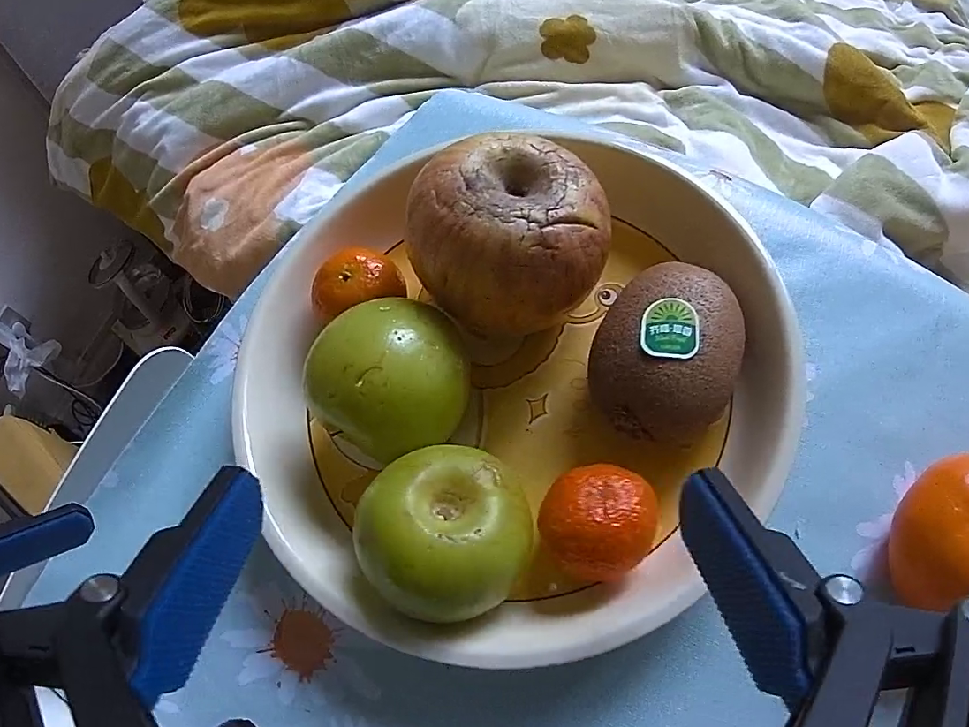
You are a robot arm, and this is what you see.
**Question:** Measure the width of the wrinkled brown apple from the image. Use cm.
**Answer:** ~6.7 centimeters

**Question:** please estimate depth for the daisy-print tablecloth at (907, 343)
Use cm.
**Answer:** ~17.2 centimeters

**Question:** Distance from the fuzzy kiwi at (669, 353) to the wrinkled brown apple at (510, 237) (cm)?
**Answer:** ~5.8 centimeters

